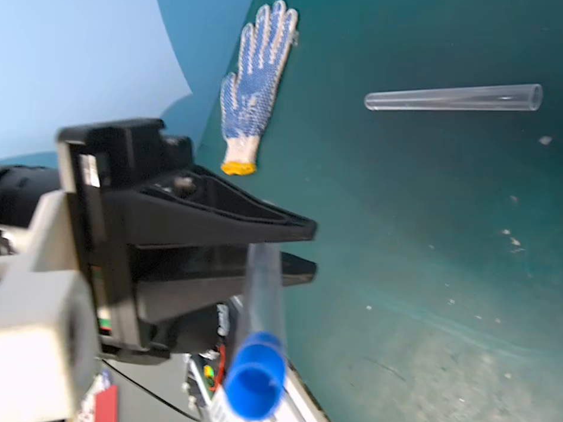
Counting pixel rows from the top of the image, which of the blue stopper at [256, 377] or the dotted work glove has the lower row index? the dotted work glove
If the photo is trimmed a little at a time from the bottom, which of the blue stopper or the dotted work glove gets cut off first? the blue stopper
